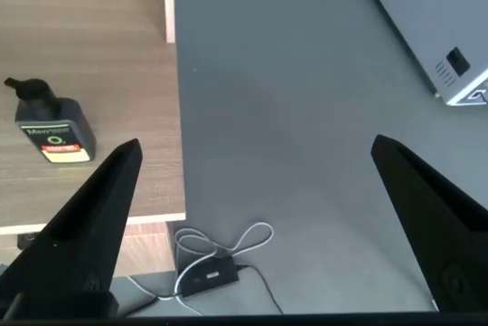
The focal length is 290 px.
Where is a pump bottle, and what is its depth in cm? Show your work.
Position in the image: (50, 129)
Opposite edges: (28, 138), (72, 100)
Apparent size = √((72 - 28)² + (138 - 100)²) = 58 px
Real size ≈ 7.1 cm
Distance = focal length · real size / apparent size = 290 · 7.1 / 58 = 35.5 cm
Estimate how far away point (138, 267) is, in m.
0.782
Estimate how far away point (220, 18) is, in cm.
159.3
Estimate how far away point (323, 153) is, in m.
1.342
